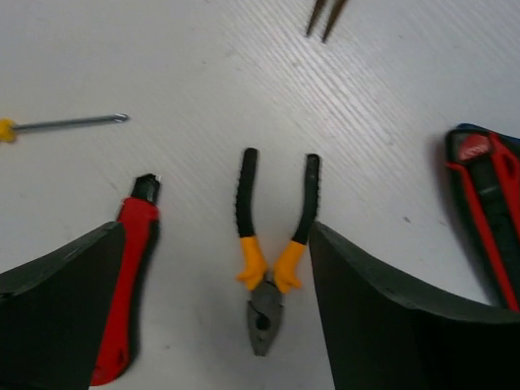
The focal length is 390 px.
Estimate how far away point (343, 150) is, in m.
0.259
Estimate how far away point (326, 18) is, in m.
0.255
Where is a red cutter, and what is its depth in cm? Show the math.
Pixel: (125, 292)
Endpoints: (113, 379), (146, 174)
Size in pixels = sqrt((146 - 113)^2 + (379 - 174)^2) = 208 px
Real size: about 15.2 cm
Depth = focal length * real size / size in pixels = 390 * 15.2 / 208 = 28.5 cm
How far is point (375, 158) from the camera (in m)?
0.256
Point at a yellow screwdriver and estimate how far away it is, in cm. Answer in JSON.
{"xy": [17, 128], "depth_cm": 29.9}
